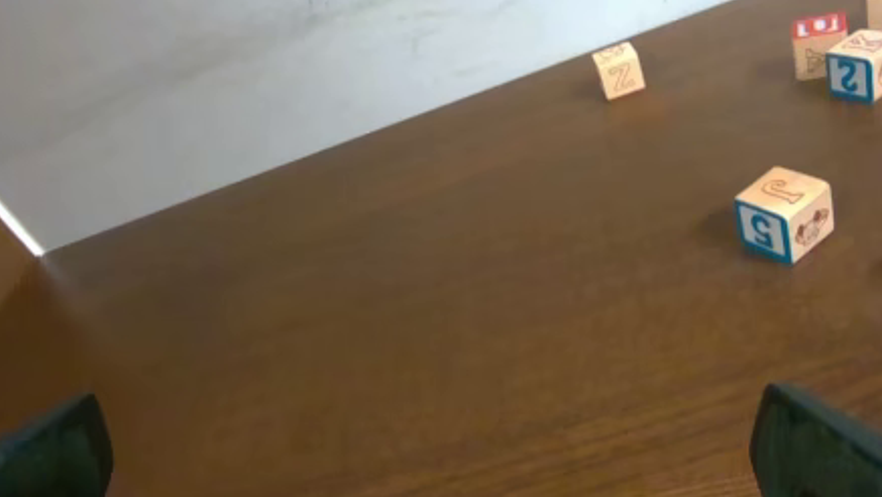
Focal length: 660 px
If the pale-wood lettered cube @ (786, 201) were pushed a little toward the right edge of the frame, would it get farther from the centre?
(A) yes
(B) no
A
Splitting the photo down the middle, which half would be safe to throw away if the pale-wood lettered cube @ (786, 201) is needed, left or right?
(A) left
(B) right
A
